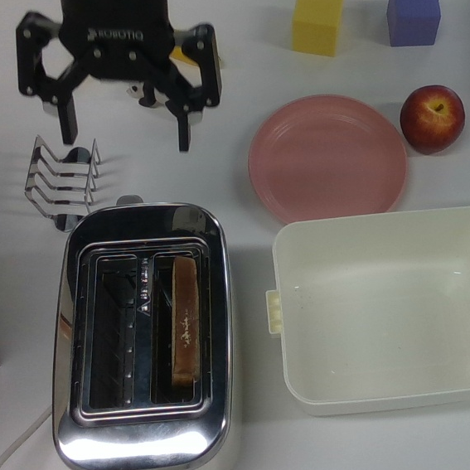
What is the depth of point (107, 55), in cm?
55.0
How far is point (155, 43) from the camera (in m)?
0.546
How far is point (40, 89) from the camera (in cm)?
57.1
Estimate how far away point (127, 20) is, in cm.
50.9
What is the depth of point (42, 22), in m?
0.543
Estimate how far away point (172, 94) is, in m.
0.571
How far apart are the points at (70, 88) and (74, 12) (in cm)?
7.5
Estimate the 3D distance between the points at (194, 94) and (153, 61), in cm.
4.2
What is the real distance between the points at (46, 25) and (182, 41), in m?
0.099
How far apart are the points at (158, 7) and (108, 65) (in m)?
0.065
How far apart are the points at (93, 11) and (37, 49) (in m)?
0.075
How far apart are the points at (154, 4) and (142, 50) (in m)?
0.043
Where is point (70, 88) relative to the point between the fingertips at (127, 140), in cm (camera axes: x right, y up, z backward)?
-3.2, 3.6, 4.5
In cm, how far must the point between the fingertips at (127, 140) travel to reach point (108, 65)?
7.5
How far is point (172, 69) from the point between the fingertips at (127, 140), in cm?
7.6
